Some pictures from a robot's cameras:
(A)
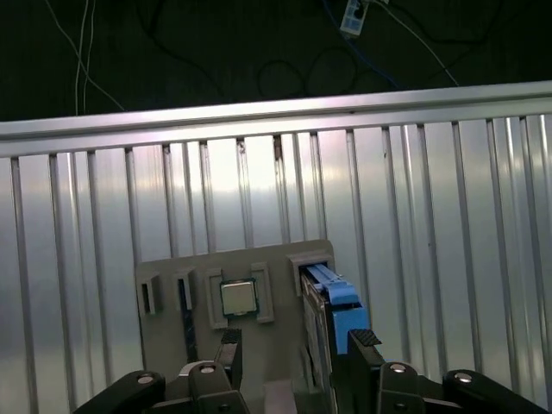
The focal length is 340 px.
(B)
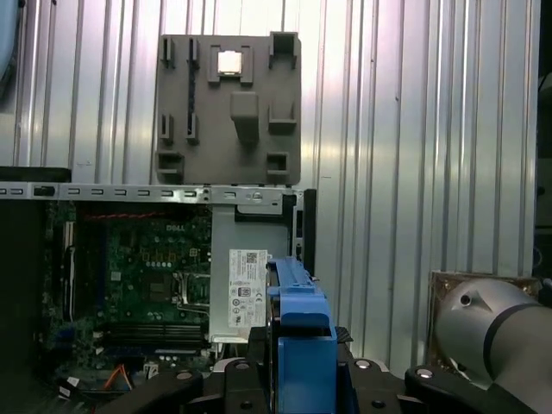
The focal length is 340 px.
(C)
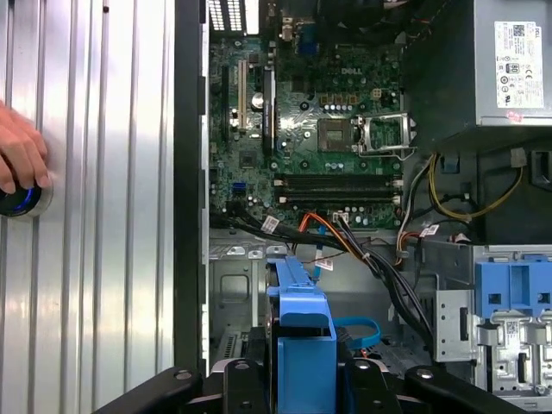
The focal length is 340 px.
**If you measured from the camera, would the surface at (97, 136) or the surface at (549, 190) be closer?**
surface at (549, 190)

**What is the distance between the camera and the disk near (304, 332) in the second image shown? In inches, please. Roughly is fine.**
5

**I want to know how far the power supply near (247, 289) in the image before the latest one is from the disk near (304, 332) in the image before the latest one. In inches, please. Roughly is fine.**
9

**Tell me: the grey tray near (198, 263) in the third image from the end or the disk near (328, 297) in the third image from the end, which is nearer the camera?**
disk

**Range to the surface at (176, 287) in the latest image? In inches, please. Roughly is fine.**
11

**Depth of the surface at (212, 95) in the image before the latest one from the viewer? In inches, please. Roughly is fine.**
20

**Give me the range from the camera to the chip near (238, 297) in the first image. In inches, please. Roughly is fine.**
14

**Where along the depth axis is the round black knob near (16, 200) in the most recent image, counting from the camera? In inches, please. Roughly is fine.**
16

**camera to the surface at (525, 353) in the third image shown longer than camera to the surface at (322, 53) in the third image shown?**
no

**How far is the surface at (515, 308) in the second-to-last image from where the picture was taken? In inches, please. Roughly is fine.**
16

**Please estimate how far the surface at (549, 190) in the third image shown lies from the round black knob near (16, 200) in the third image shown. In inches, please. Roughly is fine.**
22

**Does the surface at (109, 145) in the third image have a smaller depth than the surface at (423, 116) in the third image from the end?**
no

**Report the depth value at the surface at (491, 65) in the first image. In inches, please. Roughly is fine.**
50

